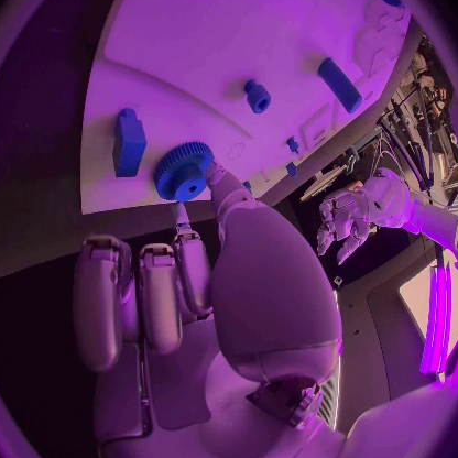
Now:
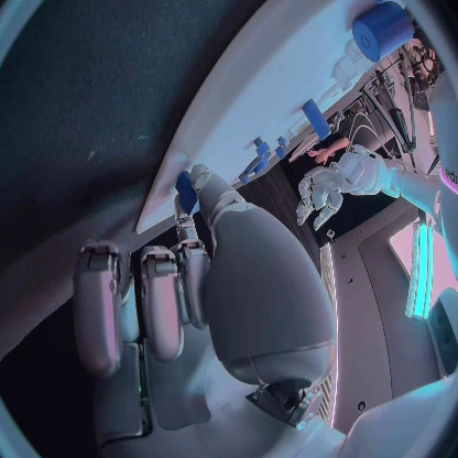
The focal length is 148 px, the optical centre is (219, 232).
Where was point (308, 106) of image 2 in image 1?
[329, 65]
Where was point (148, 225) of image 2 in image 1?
[99, 210]
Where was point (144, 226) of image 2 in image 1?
[92, 208]
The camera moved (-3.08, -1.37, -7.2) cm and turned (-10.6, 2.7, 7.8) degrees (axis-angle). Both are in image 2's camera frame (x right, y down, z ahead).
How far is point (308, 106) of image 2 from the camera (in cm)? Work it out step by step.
Match in image 1: (329, 65)
Lens distortion: too large to triangulate
Estimated depth ≈ 12.0 cm
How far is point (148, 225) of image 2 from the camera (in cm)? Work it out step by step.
Match in image 1: (99, 210)
Lens distortion: too large to triangulate
Estimated depth ≈ 17.6 cm
